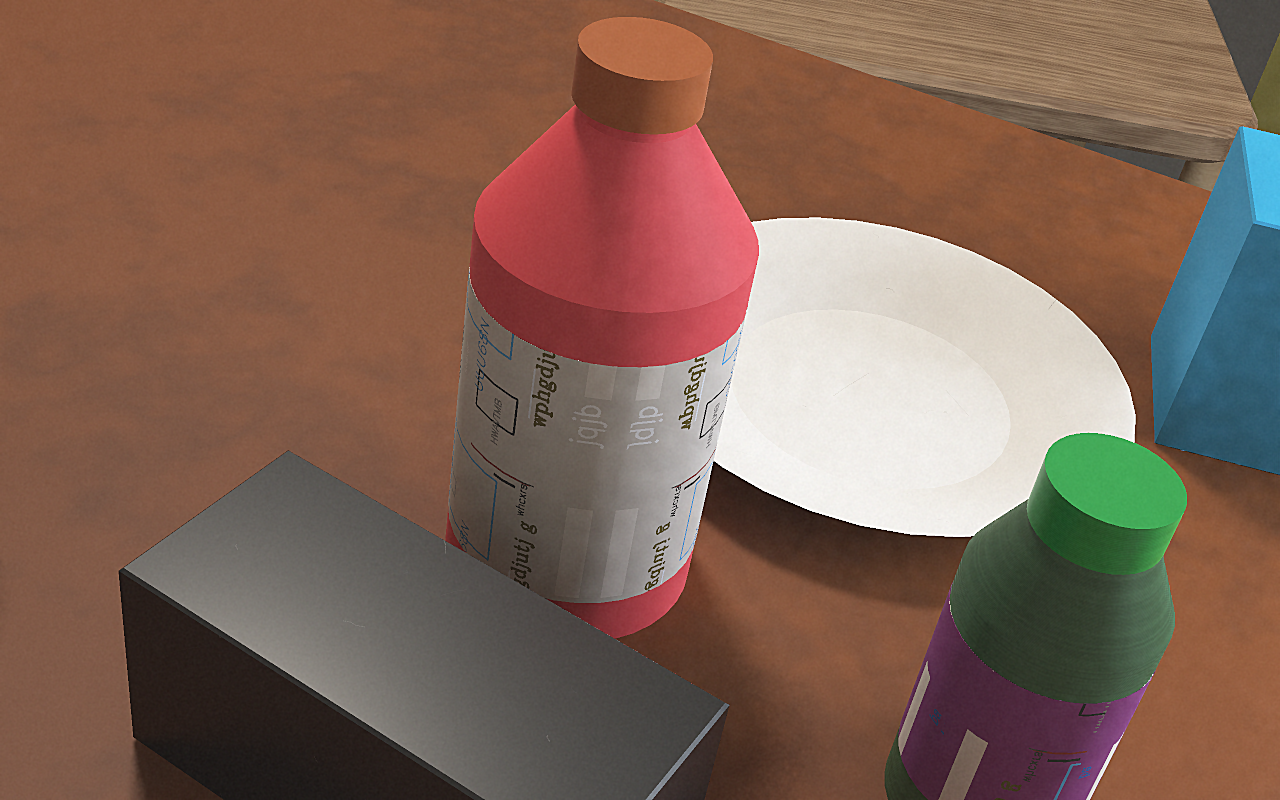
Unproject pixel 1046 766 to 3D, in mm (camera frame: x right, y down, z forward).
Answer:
(90, 81, 353)

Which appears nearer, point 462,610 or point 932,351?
point 462,610

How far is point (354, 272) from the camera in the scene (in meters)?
0.534

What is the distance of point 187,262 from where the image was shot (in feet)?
1.725

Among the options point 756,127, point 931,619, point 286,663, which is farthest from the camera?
point 756,127

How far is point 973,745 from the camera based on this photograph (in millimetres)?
357

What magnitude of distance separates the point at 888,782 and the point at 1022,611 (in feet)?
0.256

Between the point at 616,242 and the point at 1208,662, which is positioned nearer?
the point at 616,242

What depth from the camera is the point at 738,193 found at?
0.610m

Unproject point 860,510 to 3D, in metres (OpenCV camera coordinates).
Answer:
(0.063, 0.031, 0.451)

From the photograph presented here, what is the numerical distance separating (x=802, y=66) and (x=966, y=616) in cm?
40.6

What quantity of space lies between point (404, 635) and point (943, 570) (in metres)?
0.185

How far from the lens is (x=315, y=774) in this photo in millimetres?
336

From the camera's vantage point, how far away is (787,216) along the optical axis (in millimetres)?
602

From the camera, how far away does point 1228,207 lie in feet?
1.654

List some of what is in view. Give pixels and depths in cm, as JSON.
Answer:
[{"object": "bottle", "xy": [602, 336], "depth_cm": 35.6}]

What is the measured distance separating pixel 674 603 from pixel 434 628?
0.109m

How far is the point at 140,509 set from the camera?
0.434m
